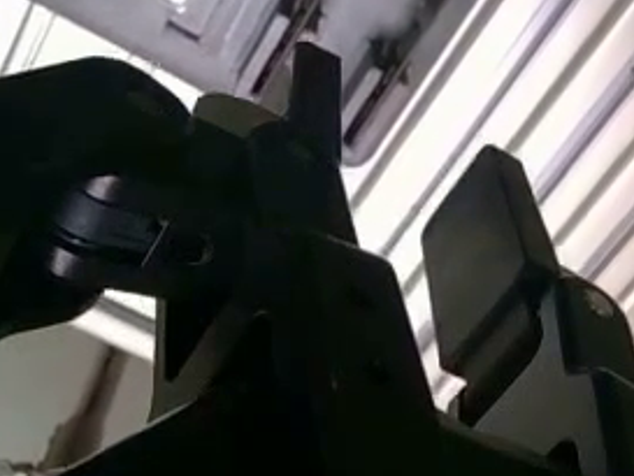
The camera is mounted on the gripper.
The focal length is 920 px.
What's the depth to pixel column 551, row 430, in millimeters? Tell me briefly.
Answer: Approximately 99 millimetres.
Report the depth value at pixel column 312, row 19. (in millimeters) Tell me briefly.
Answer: 316 millimetres or so.
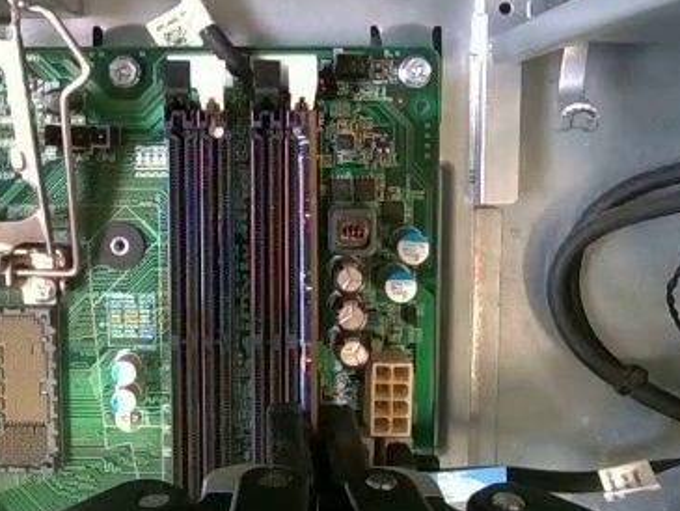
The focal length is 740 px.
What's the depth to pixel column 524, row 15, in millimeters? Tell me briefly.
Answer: Approximately 189 millimetres.
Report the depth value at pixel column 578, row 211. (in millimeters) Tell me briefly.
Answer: 208 millimetres or so.
